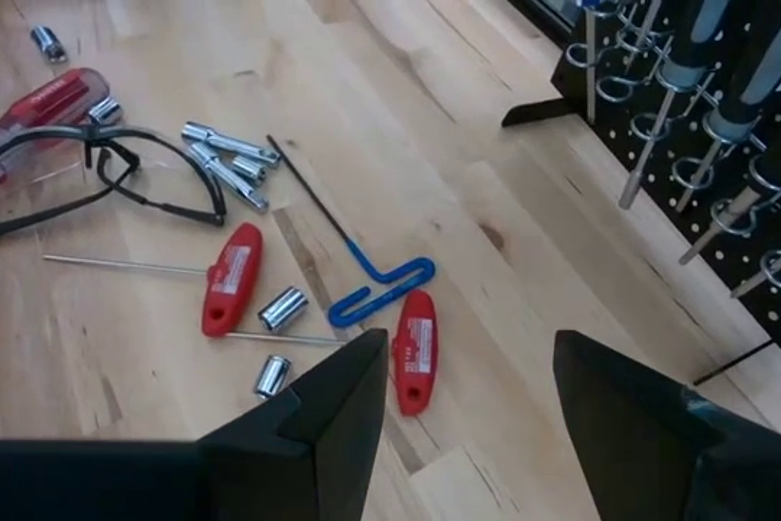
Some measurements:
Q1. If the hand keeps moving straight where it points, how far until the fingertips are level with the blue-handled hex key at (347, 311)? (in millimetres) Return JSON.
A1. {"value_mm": 167}

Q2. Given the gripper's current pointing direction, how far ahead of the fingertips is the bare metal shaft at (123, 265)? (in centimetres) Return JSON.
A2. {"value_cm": 16.9}

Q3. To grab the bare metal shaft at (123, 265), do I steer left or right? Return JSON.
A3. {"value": "left"}

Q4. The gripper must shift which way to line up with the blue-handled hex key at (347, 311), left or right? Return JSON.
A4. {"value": "left"}

